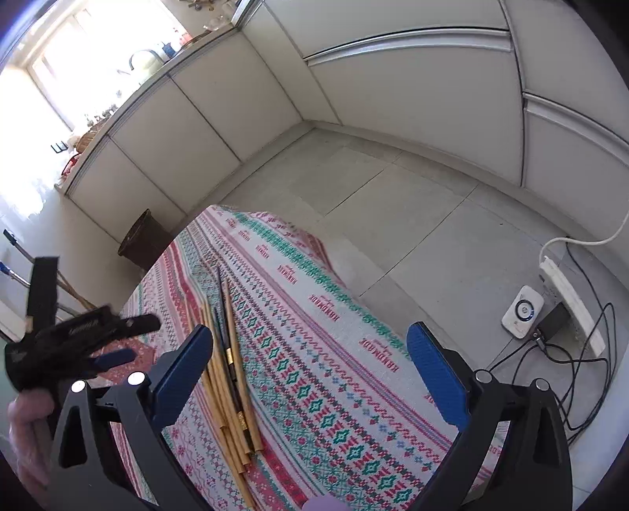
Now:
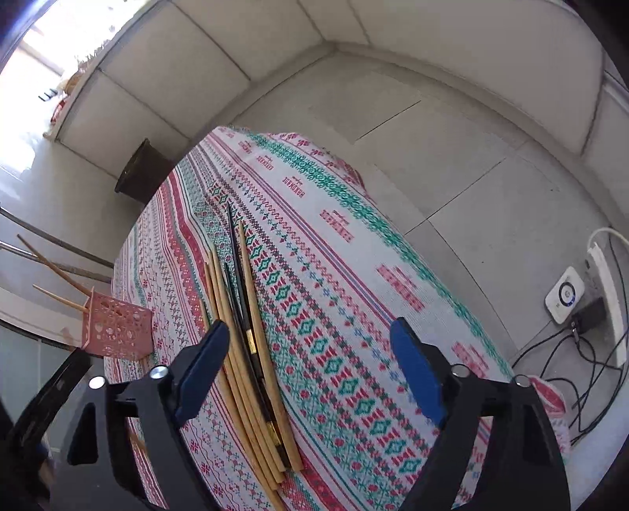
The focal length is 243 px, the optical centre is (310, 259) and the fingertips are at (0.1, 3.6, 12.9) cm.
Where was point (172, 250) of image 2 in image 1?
[174, 301]
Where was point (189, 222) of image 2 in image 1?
[188, 280]
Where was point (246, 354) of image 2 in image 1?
[225, 363]
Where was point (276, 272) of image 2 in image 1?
[254, 318]
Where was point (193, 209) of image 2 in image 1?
[191, 270]
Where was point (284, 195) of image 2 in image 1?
[259, 261]
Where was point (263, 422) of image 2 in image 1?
[234, 413]
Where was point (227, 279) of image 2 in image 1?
[215, 318]
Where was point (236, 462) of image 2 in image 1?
[214, 455]
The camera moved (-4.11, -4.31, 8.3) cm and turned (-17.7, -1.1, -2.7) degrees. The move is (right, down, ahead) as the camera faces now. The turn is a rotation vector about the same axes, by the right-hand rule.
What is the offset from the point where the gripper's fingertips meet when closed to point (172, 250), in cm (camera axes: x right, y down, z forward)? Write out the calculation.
In image 1: (174, 301)
Lens distortion: too large to triangulate
Depth by eye ~ 30.2 cm
Right of the camera ~ -19.4 cm
Down from the camera ~ -1.4 cm
From the fingertips = (right, down, depth) - fingertips = (-19.4, -1.4, 30.2) - (0.1, 3.6, 12.9) = (-19.5, -5.0, 17.3) cm
If I closed now, would that point be between the fingertips? no
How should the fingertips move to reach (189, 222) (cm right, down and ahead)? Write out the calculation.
In image 1: (188, 280)
Lens distortion: too large to triangulate
Depth by eye ~ 29.3 cm
Right of the camera ~ -16.1 cm
Down from the camera ~ -5.0 cm
From the fingertips = (right, down, depth) - fingertips = (-16.1, -5.0, 29.3) - (0.1, 3.6, 12.9) = (-16.2, -8.6, 16.4) cm
If I closed now, would that point be between the fingertips? no
